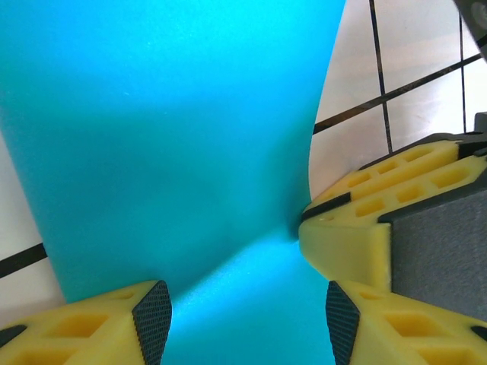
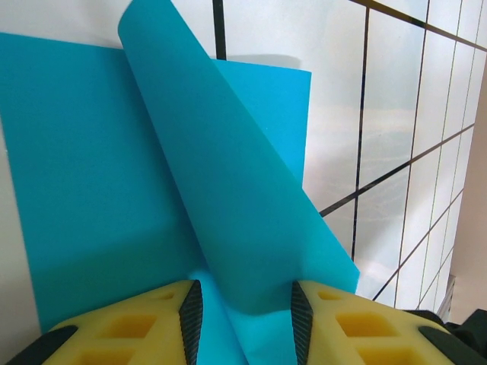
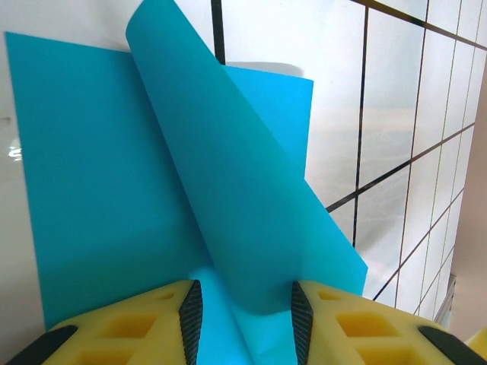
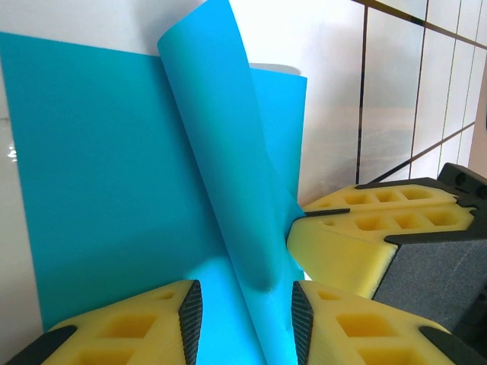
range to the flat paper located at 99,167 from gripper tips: 5.7 centimetres.
